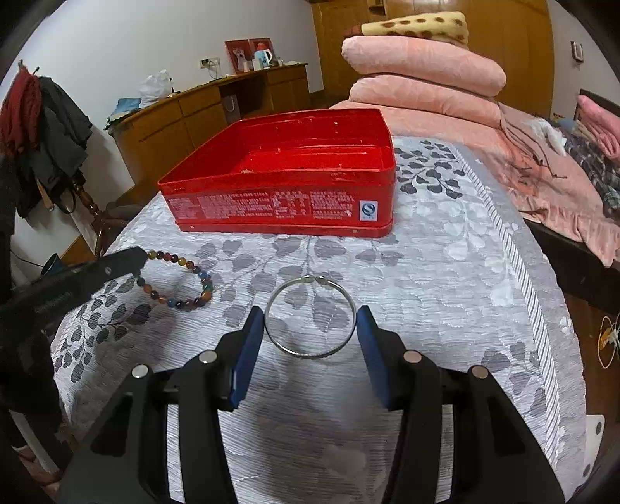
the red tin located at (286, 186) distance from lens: 19 cm.
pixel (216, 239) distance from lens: 24 cm.
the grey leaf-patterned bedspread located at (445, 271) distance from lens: 17 cm.
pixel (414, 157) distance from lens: 32 cm.
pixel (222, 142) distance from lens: 33 cm.
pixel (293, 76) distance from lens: 206 cm.
